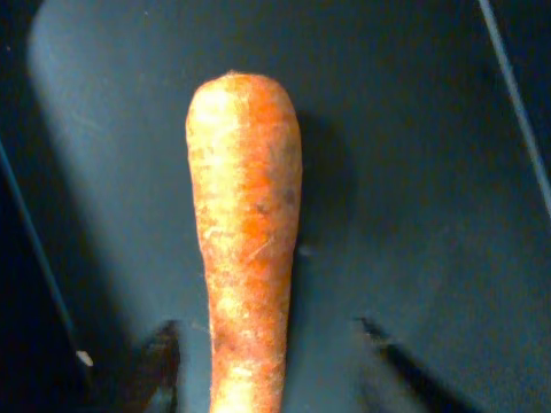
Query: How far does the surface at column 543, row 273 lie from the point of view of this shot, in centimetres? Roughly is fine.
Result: 13 centimetres
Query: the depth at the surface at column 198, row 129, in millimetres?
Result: 96 millimetres
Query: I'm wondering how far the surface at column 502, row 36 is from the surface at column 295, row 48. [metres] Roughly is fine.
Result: 0.07 metres
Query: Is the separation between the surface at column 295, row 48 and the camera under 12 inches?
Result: yes
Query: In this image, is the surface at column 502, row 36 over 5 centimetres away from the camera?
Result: yes
